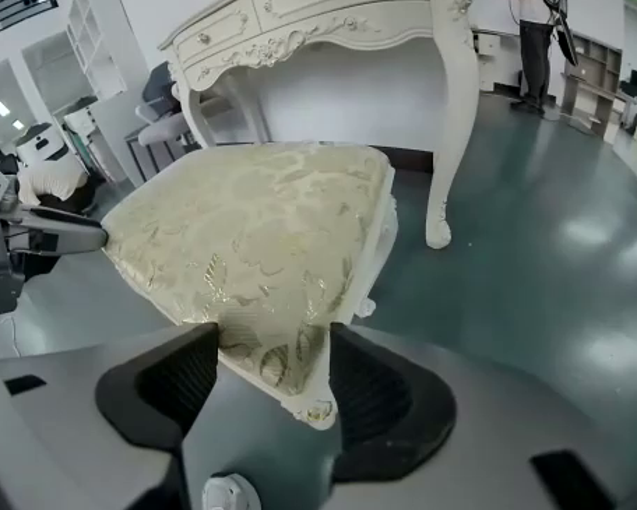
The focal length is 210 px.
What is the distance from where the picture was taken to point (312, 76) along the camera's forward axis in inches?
29.23

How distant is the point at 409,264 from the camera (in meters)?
0.62

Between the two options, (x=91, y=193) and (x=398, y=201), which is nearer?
(x=398, y=201)

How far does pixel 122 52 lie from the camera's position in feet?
2.23

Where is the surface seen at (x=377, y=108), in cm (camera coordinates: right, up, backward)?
(27.6, 59.7, -76.8)

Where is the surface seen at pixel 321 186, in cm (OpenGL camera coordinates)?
(0.3, 4.7, -14.2)

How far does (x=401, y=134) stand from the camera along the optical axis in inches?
32.18

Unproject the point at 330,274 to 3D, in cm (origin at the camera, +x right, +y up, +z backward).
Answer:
(0.6, -1.0, -11.5)

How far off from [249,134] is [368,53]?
84.0cm

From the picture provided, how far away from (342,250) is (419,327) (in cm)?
48.5

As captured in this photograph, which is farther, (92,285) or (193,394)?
(92,285)

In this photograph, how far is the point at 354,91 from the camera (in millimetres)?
745

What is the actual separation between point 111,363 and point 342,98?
3.424 feet

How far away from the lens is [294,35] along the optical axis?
33.8 centimetres

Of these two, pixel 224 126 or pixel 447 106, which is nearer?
pixel 447 106

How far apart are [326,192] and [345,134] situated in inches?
37.39

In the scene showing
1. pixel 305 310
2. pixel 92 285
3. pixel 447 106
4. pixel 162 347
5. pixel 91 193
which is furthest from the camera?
pixel 91 193

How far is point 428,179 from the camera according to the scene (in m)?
0.85

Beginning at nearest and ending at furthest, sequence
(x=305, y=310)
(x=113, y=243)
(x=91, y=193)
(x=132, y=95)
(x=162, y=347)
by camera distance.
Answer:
(x=162, y=347) < (x=305, y=310) < (x=113, y=243) < (x=132, y=95) < (x=91, y=193)

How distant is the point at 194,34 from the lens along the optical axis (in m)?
0.36

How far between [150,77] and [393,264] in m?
1.97

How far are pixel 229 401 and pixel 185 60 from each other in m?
1.05

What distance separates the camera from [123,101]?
0.88 meters
